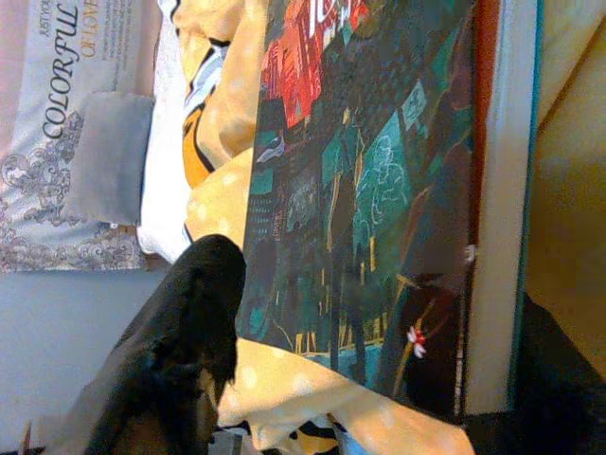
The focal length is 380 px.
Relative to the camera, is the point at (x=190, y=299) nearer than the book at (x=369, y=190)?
Yes
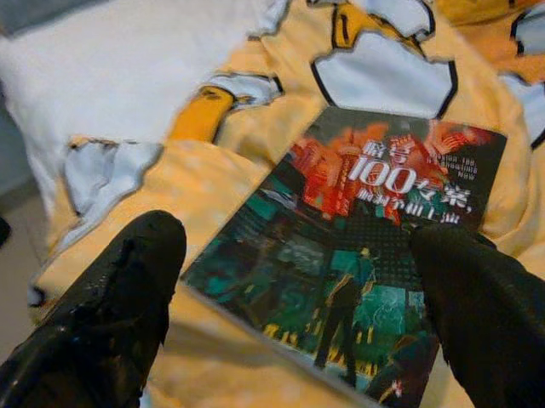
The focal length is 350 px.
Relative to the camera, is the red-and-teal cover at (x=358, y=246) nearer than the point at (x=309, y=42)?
Yes
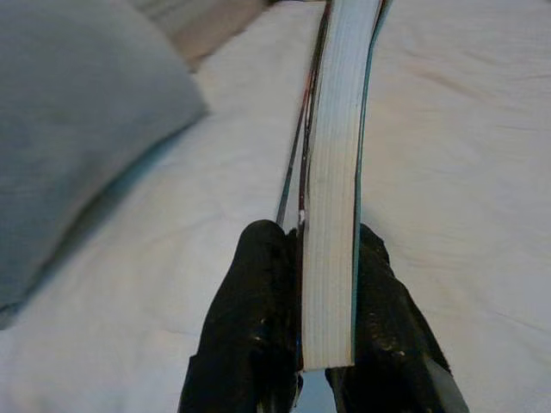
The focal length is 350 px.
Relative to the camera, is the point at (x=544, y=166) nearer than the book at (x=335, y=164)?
No
